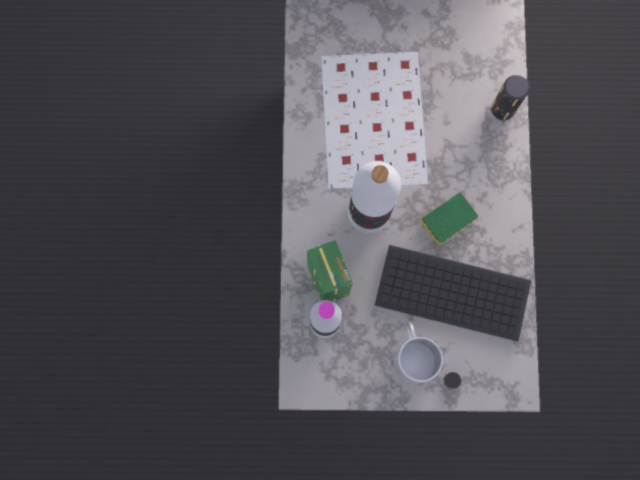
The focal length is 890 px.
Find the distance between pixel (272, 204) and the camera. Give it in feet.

9

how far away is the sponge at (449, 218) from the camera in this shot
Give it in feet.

6

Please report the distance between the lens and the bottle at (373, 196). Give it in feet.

5

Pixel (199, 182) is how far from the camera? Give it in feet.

9

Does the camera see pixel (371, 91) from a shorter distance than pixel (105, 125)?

yes

